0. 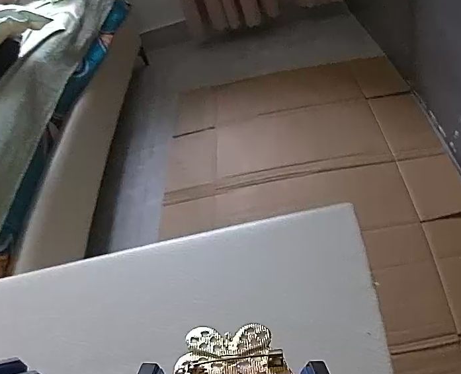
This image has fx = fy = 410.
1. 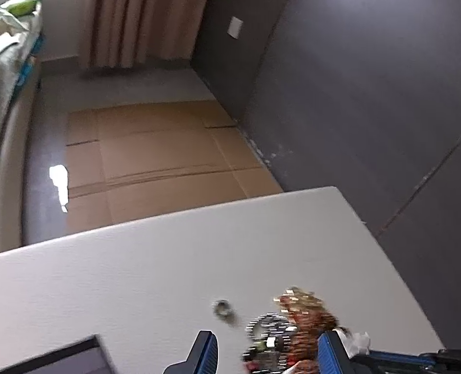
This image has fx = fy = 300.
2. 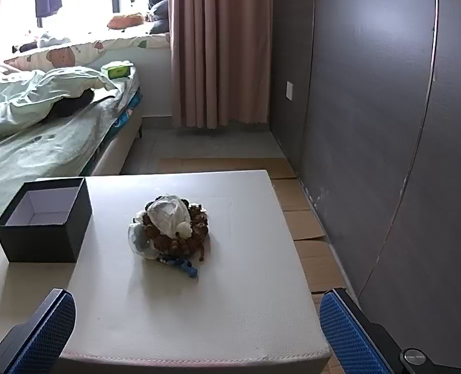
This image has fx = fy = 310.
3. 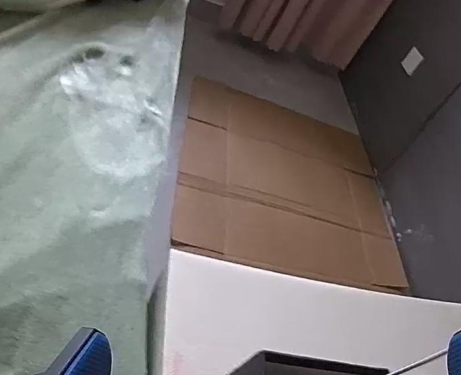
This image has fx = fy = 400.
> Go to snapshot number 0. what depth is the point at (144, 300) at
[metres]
0.234 m, roughly.
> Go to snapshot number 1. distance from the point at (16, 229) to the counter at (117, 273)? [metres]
My estimate is 0.518 m.
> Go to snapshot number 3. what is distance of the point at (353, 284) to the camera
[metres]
About 0.993 m from the camera.
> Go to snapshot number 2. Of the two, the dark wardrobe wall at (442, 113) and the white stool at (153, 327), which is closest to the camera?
The white stool is closest.
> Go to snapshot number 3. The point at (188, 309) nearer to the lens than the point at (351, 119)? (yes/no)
yes
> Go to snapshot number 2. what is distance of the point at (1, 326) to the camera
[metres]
Somewhere near 0.233 m.
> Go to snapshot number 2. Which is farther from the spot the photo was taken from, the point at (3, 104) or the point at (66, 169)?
The point at (3, 104) is more distant.
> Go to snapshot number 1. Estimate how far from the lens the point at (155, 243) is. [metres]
I'd say 0.243 m.
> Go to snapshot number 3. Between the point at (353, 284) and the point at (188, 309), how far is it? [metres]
roughly 0.797 m
